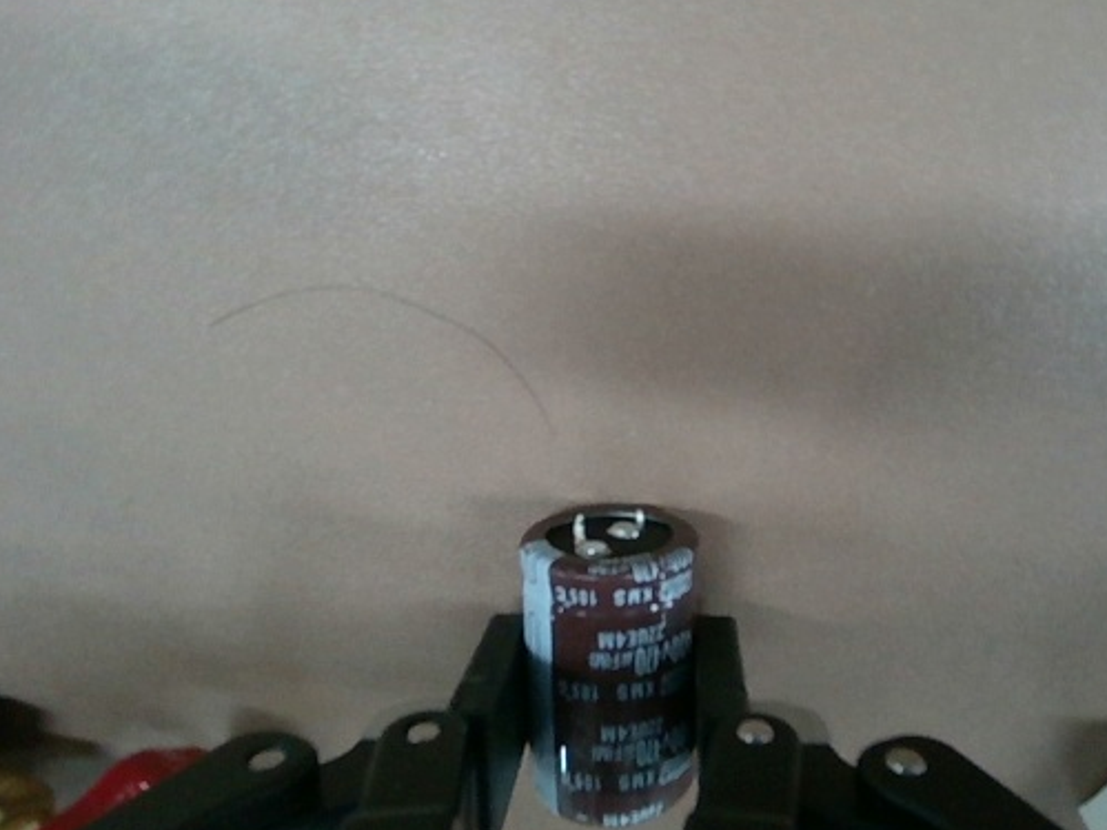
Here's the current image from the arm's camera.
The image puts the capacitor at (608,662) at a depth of fourteen centimetres.
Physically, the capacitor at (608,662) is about five centimetres in length.
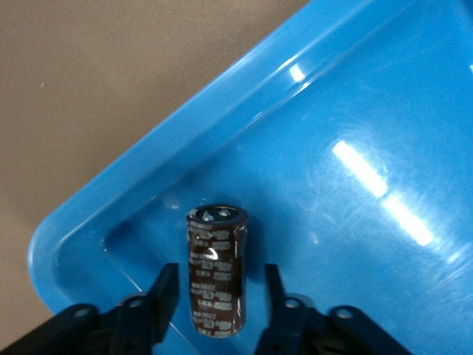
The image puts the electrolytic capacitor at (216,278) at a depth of thirteen centimetres.
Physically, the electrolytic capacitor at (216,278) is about seven centimetres in length.
